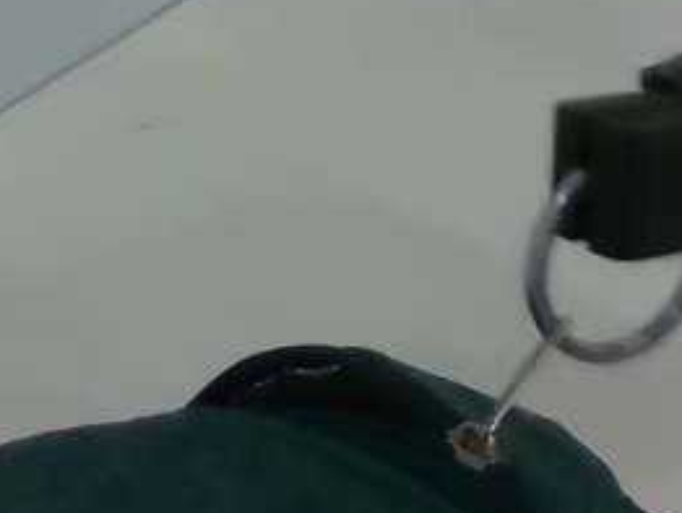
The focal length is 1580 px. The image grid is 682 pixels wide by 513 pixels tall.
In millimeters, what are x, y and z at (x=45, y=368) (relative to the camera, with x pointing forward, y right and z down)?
(482, -91, 35)

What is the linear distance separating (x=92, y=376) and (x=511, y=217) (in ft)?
0.585

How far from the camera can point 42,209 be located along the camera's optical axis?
0.541 meters

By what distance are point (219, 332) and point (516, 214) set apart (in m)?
0.133

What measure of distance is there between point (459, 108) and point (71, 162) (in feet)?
0.528

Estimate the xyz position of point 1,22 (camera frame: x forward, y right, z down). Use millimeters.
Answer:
(540, -117, -82)

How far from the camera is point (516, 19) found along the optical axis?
0.695m

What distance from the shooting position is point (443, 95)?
63.9 cm

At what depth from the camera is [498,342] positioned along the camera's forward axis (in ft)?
1.740

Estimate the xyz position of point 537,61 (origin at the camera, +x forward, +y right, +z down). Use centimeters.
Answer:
(67.3, 8.1, -8.1)

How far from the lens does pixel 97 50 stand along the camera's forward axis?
61.4 centimetres

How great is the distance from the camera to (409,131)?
0.616m

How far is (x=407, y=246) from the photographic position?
0.561 meters

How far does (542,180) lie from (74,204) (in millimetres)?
177

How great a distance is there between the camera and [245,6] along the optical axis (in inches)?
26.20

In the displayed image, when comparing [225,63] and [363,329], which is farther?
[225,63]

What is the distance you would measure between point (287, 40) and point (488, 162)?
103 mm

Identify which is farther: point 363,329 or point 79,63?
point 79,63

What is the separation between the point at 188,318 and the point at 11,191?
0.280ft

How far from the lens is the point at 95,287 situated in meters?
0.515
